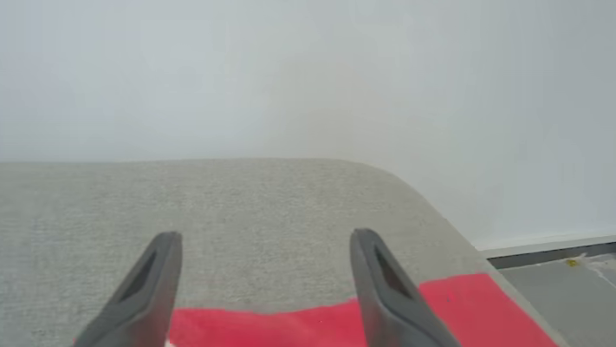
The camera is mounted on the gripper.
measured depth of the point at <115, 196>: 10.8 inches.
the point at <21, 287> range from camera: 7.4 inches.
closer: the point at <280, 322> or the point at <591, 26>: The point at <280, 322>.
